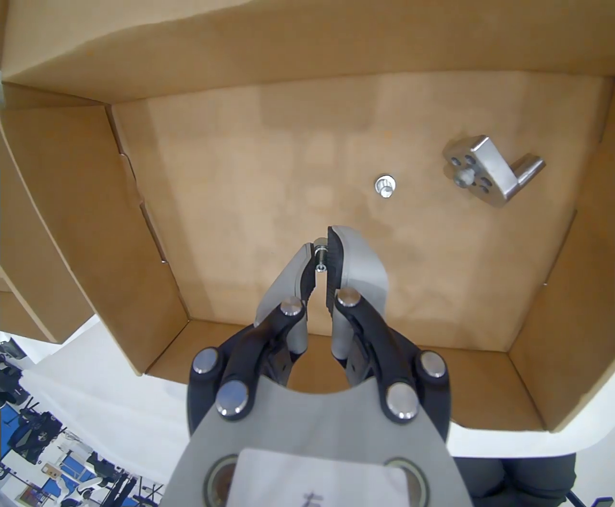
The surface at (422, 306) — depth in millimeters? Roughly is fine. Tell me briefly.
The surface at (422, 306) lies at roughly 182 mm from the camera.
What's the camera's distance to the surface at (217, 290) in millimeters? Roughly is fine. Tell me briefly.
The range from the camera to the surface at (217, 290) is 210 mm.
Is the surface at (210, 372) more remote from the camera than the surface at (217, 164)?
Nope
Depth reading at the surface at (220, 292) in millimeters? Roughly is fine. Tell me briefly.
The depth of the surface at (220, 292) is 210 mm.
